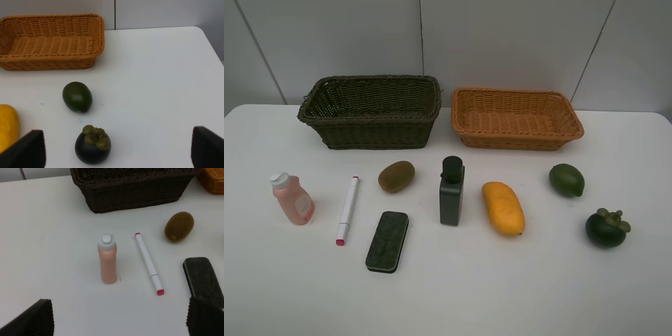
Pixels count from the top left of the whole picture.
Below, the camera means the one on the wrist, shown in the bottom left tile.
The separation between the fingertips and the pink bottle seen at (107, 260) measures 24.5cm.
